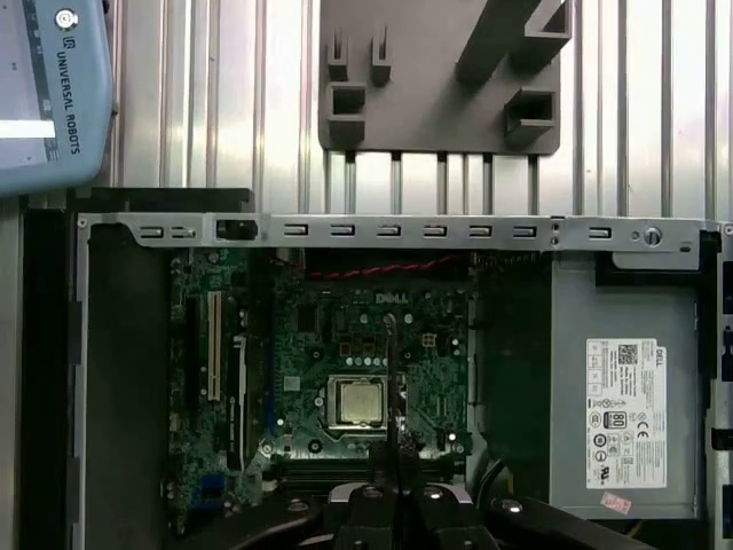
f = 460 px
What length does the power supply box have? A rough figure will do.
I'd say 119 millimeters.

Between the power supply box and the motherboard, what's closest to the camera?
The power supply box is the nearer one.

Give your best guess for how wide the power supply box is. A rough figure will do.
Around 79 millimeters, I'd say.

